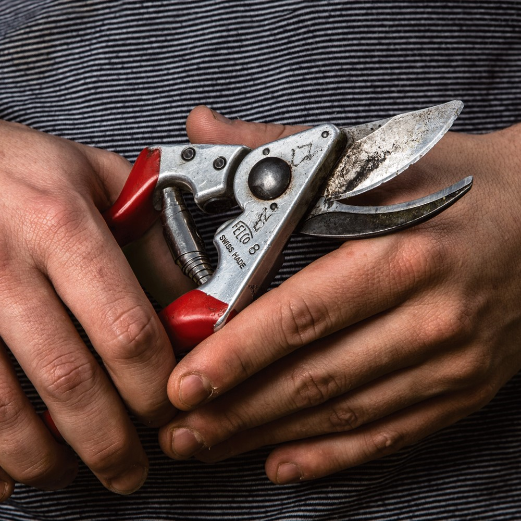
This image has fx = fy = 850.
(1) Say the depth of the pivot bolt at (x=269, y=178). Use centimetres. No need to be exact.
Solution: 29 centimetres
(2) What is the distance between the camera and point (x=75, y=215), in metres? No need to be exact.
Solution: 0.29 metres
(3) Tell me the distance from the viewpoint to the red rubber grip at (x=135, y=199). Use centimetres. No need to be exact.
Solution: 30 centimetres
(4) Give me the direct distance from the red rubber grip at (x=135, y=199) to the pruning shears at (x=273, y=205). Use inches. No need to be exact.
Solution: 2 inches
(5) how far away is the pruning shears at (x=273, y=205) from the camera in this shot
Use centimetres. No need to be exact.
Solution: 29 centimetres
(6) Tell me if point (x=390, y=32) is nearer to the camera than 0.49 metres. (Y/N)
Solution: Y
